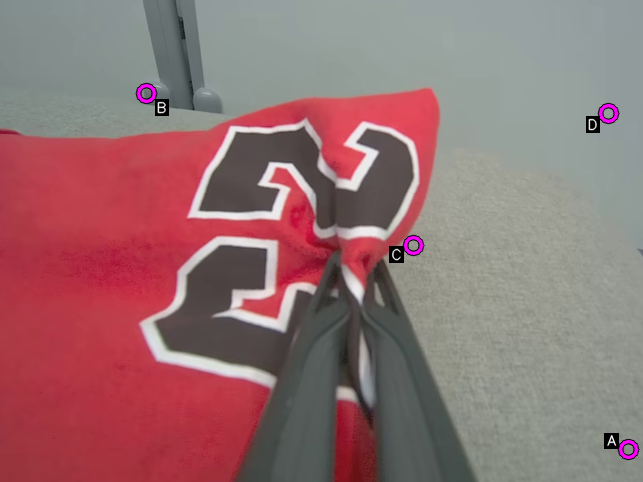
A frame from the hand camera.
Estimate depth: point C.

It's 7 inches away.

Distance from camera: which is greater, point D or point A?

Point D, I'd say.

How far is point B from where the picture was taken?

Looks like 21 inches.

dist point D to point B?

About 27 inches apart.

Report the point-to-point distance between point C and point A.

Around 5 inches.

